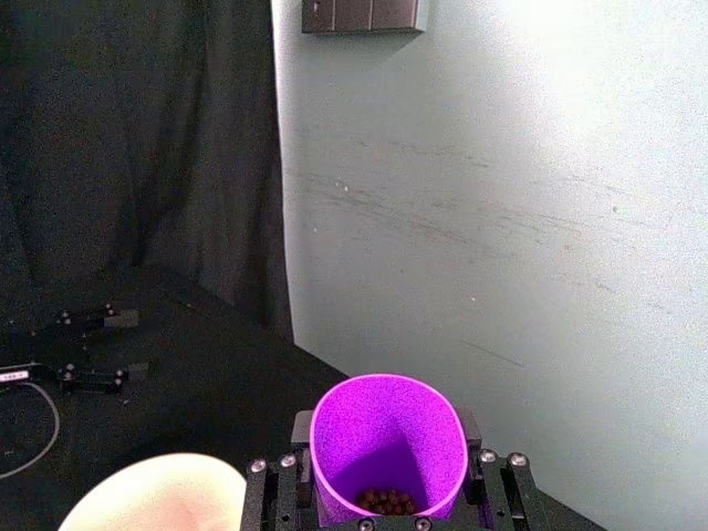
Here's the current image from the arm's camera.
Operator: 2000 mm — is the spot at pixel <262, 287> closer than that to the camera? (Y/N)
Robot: Y
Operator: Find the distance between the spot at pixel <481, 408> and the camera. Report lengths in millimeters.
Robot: about 833 mm
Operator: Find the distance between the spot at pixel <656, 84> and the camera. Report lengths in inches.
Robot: about 21.2 in
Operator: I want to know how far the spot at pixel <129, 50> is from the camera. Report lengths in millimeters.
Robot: about 766 mm
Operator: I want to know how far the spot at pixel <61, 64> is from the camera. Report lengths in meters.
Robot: about 0.712 m
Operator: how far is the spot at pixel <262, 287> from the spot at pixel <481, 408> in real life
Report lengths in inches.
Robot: about 21.1 in
